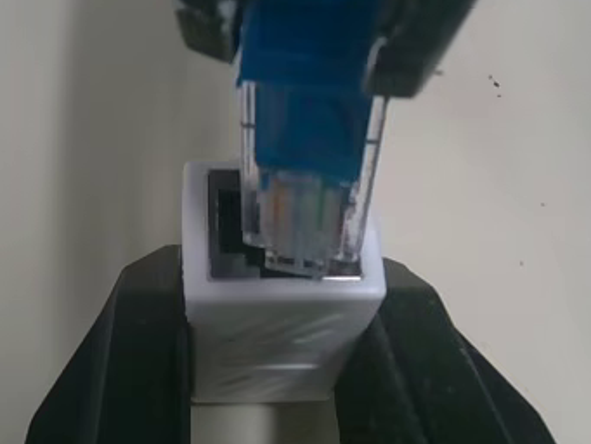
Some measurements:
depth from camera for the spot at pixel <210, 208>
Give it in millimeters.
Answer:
About 75 mm
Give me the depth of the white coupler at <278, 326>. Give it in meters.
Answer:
About 0.075 m
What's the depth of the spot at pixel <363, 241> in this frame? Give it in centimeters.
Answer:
About 7.3 cm
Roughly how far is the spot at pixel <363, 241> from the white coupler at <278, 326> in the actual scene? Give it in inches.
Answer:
About 0.5 in
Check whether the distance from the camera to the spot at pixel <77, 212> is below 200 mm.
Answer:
Yes
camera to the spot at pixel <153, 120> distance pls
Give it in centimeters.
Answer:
About 11.9 cm
